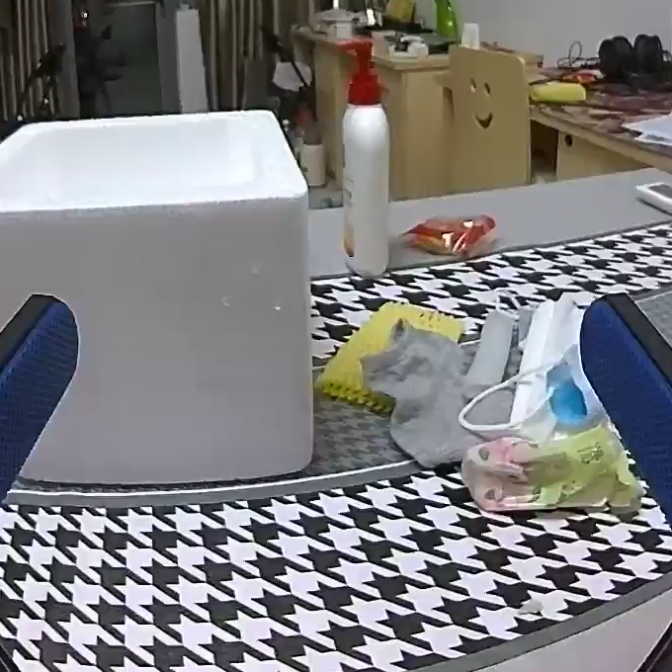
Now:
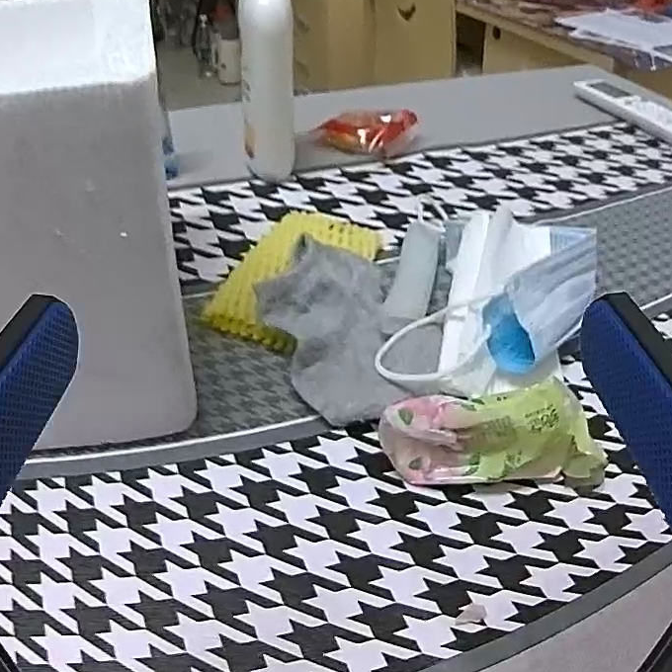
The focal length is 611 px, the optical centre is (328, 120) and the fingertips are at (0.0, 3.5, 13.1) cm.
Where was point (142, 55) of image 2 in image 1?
[295, 176]
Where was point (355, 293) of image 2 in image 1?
[442, 366]
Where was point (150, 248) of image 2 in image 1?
[292, 321]
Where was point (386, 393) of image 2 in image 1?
[468, 441]
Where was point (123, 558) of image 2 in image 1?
[250, 565]
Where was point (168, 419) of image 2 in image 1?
[288, 462]
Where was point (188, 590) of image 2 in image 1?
[304, 588]
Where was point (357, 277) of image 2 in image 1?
[444, 354]
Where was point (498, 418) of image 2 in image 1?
[556, 453]
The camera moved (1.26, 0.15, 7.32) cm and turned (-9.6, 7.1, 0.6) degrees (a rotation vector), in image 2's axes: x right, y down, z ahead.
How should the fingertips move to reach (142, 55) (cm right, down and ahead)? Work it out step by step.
In image 1: (295, 176)
Lens distortion: too large to triangulate
Depth ≈ 19.1 cm
Right of the camera ≈ -6.0 cm
Down from the camera ≈ -2.1 cm
From the fingertips = (right, down, depth) - fingertips = (-6.0, -2.1, 19.1) - (0.0, 3.5, 13.1) = (-6.0, -5.6, 6.0) cm
Between the fingers? no
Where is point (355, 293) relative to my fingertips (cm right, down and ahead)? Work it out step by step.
In image 1: (442, 366)
Lens distortion: too large to triangulate
Depth ≈ 30.7 cm
Right of the camera ≈ 1.4 cm
Down from the camera ≈ 8.9 cm
From the fingertips = (right, down, depth) - fingertips = (1.4, 8.9, 30.7) - (0.0, 3.5, 13.1) = (1.4, 5.4, 17.6) cm
Between the fingers? no
